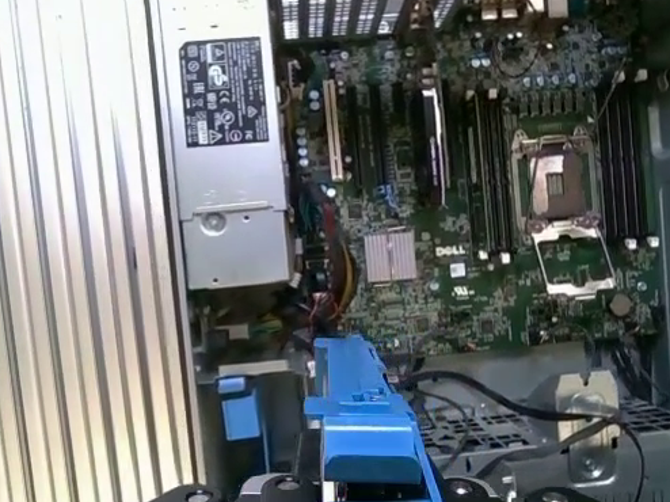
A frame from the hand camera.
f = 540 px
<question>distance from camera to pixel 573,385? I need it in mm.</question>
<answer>The depth is 411 mm.</answer>
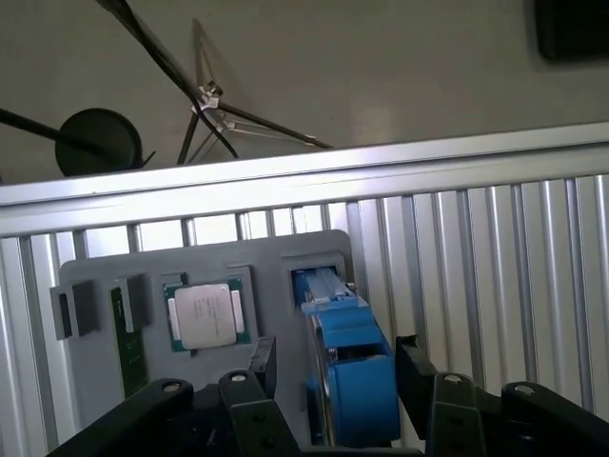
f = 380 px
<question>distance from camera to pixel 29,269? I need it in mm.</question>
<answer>The depth is 273 mm.</answer>
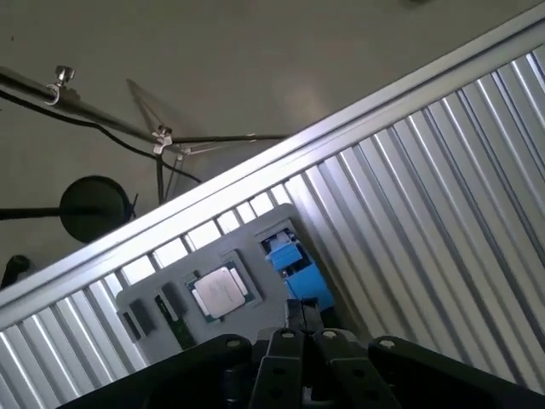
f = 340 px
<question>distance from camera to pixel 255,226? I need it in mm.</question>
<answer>The depth is 351 mm.</answer>
